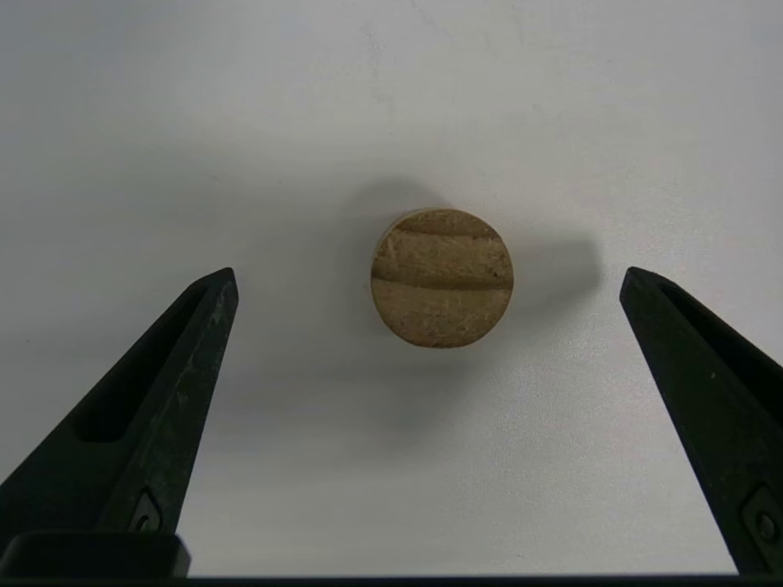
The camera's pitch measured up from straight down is 10 degrees.
